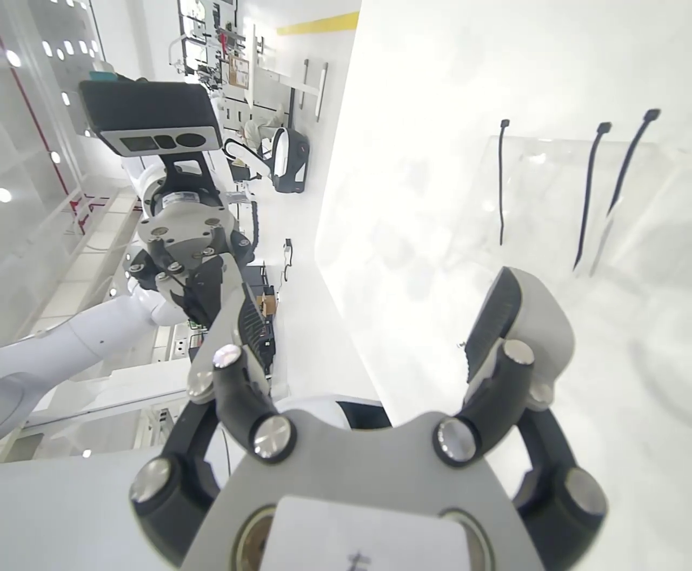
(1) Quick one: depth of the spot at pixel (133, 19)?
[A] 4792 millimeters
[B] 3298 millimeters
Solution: A
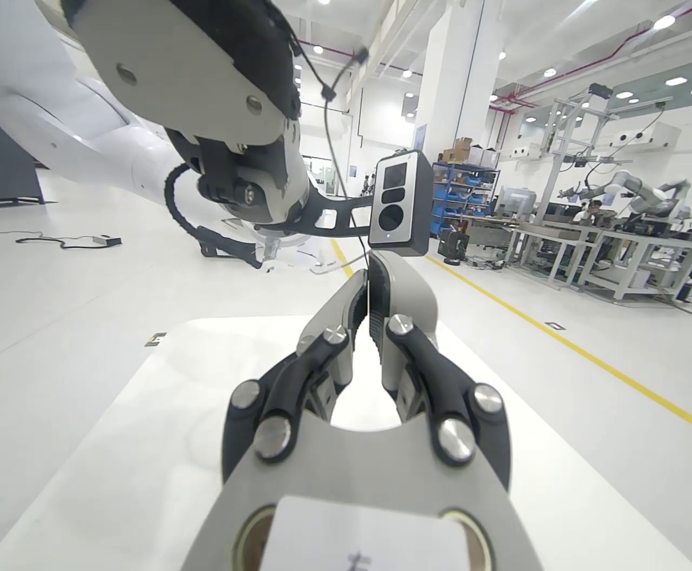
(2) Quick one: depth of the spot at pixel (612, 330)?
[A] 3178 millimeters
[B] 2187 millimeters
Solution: B
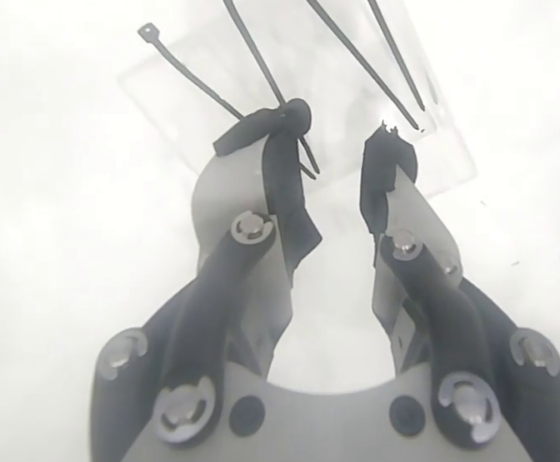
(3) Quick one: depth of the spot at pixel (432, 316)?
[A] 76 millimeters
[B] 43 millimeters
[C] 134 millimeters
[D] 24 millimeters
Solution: A
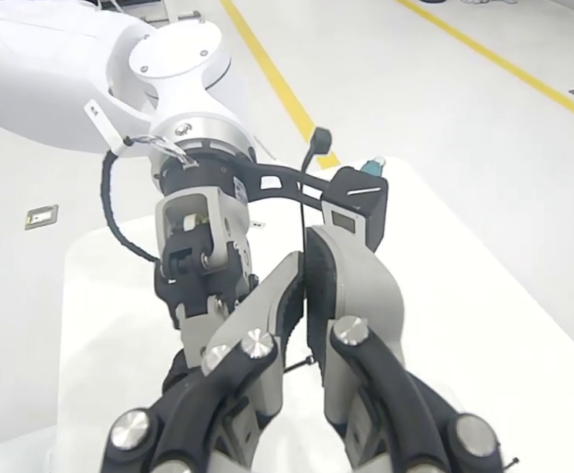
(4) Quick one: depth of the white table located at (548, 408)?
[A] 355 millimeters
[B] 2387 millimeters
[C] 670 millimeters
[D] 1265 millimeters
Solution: A
